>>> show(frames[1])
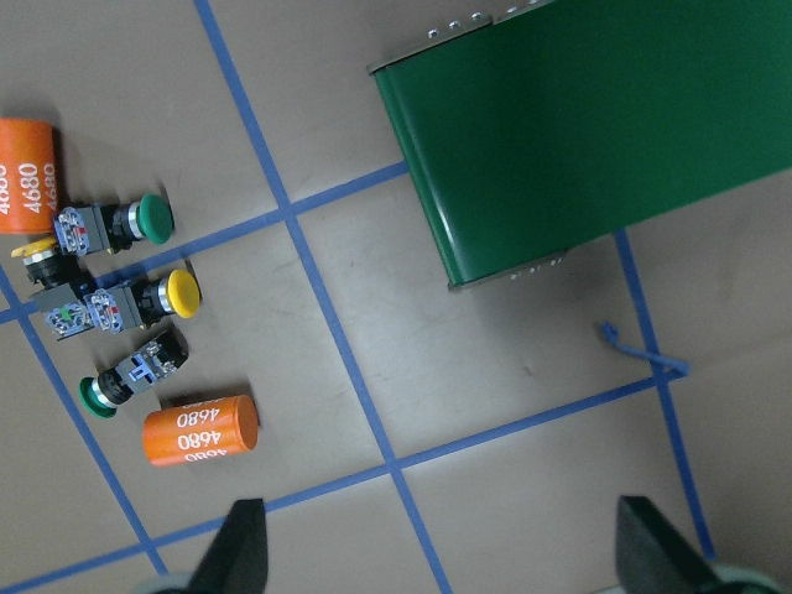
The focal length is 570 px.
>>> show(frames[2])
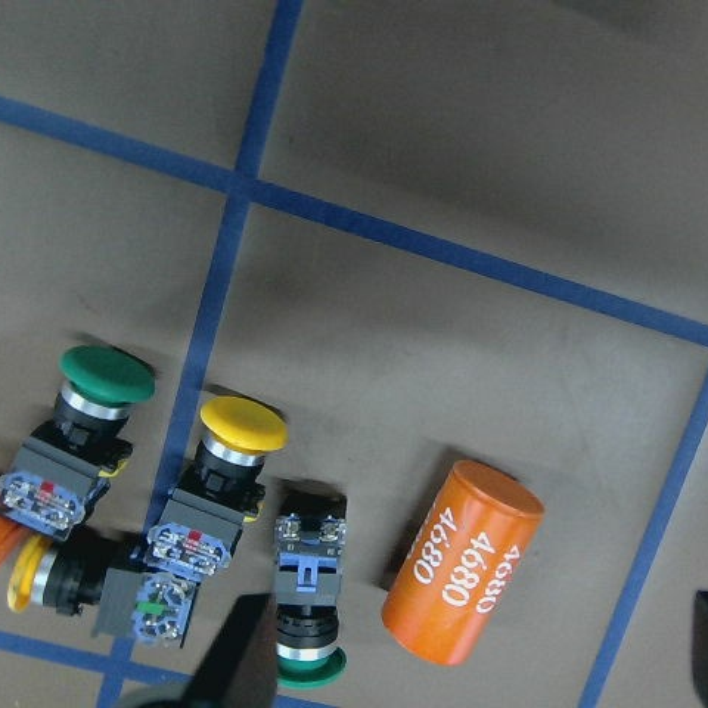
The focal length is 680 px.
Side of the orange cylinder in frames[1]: left.
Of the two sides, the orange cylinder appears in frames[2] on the right.
